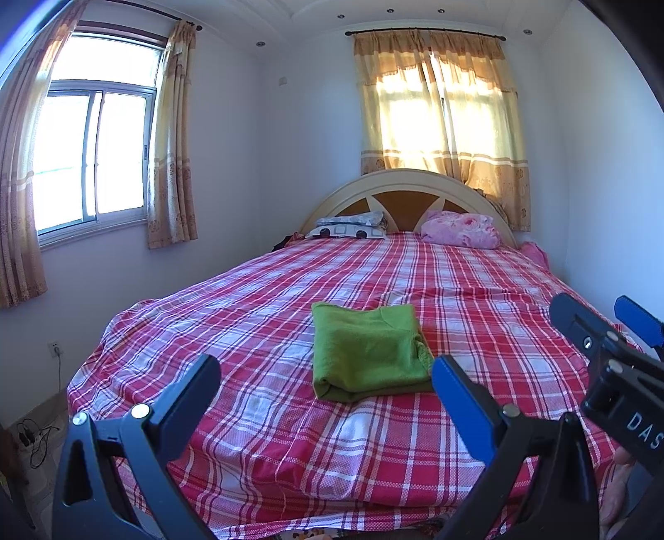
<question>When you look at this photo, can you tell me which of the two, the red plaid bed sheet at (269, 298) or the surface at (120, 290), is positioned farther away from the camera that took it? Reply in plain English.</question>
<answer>Of the two, the red plaid bed sheet at (269, 298) and the surface at (120, 290), the farther is the surface at (120, 290).</answer>
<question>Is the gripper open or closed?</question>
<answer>The gripper is open.</answer>
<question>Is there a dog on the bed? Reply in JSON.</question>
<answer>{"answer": "no"}</answer>
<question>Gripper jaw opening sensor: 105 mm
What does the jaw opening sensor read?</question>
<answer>The jaw opening sensor reads 105 mm.</answer>
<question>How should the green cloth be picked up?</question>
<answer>Pinch it gently, keeping it folded.</answer>
